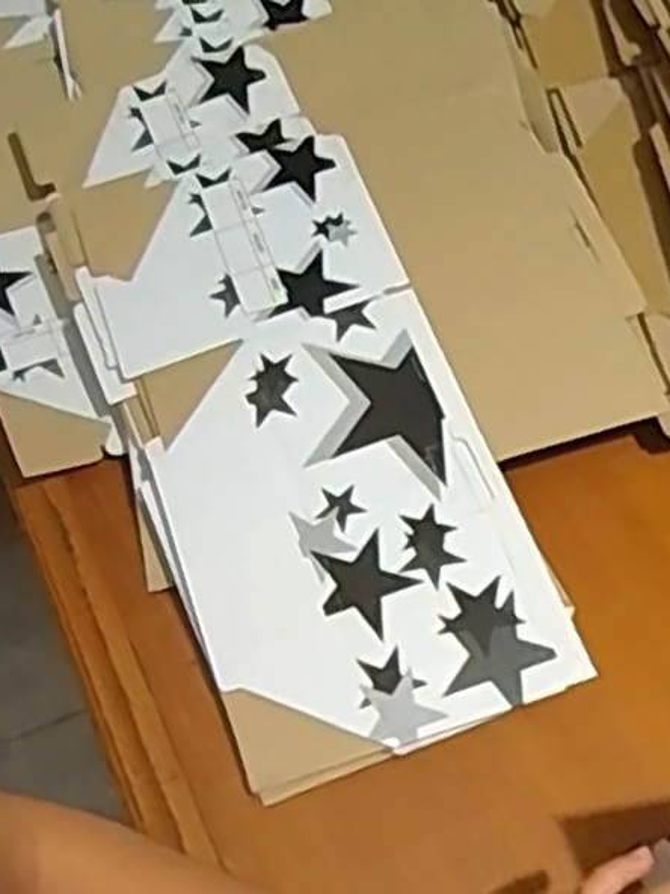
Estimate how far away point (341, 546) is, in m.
0.66
